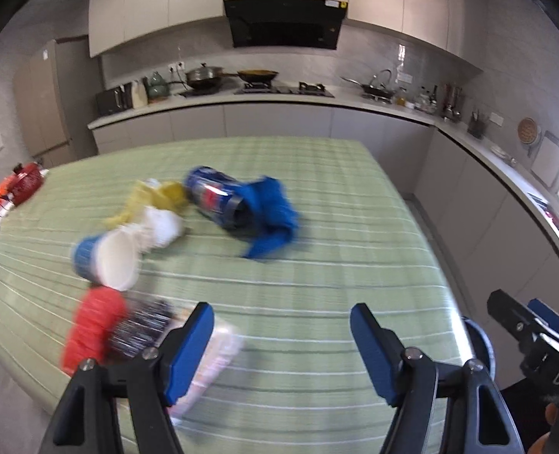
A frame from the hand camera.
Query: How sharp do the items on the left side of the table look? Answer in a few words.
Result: Blurry, with motion blur
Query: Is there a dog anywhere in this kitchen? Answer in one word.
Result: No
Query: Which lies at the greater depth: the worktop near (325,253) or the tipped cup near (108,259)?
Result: The worktop, by depth.
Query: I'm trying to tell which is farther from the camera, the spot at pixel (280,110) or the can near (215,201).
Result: The spot at pixel (280,110), it's more distant.
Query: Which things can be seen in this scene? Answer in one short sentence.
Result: There is a covered table with a blue can, a blue crumpled item, a yellow item and a red item, plus pans on the counter behind.
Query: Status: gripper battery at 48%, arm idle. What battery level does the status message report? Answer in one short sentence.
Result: The gripper battery is at 48%.
